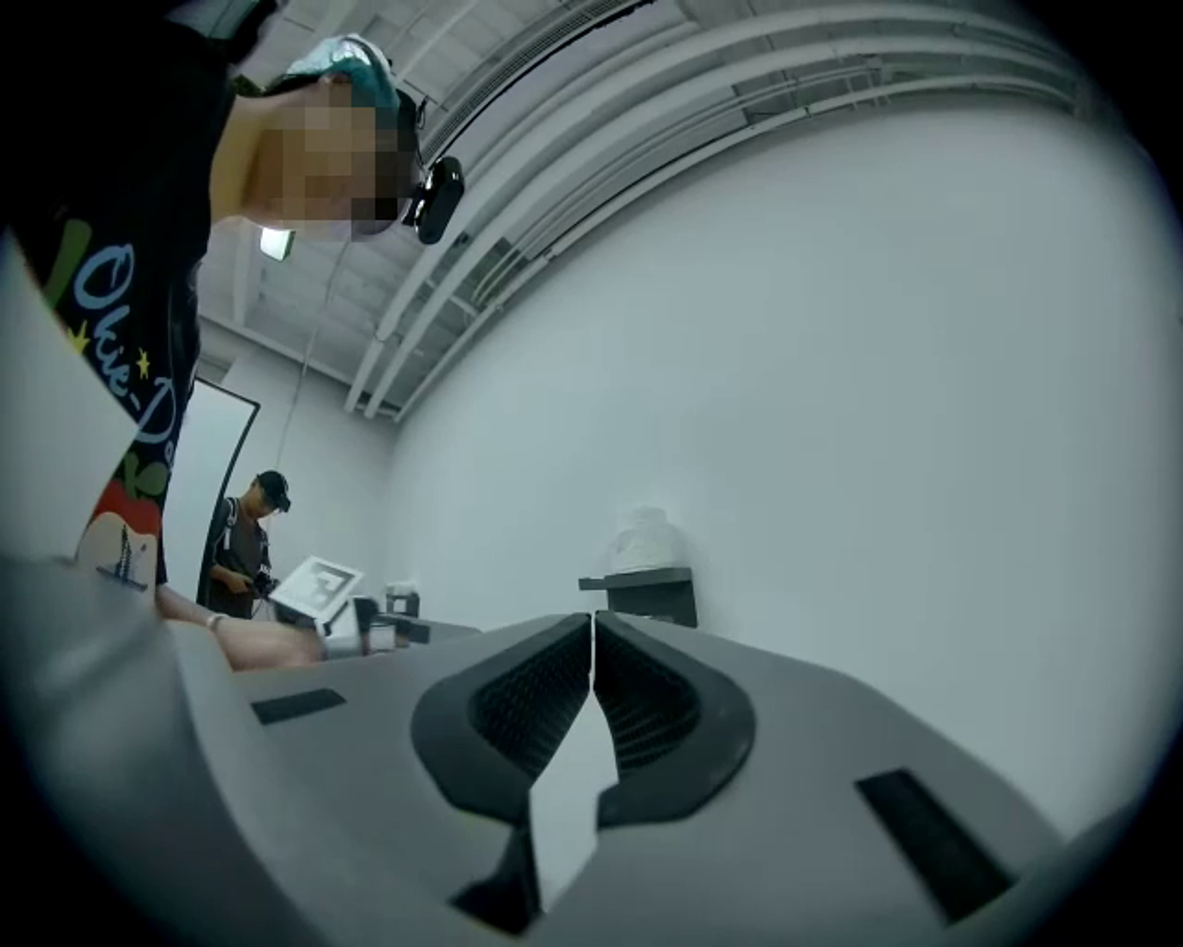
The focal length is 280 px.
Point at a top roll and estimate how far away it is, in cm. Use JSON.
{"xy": [646, 539], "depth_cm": 41.0}
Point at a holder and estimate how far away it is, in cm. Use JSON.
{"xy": [642, 592], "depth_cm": 46.8}
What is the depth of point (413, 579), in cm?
109.8
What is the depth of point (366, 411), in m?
1.92
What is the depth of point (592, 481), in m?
0.64
